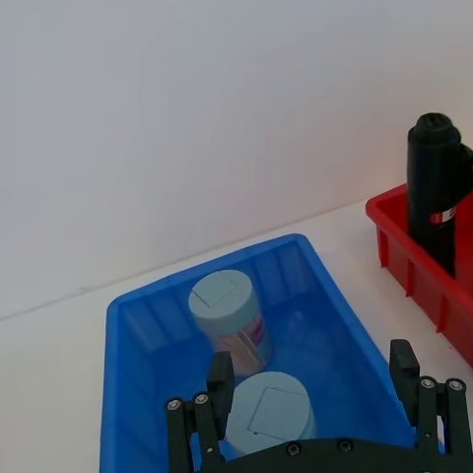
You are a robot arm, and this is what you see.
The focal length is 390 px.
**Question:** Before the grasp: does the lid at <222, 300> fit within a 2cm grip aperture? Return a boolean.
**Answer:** false

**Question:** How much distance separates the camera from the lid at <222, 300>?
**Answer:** approximately 27.8cm

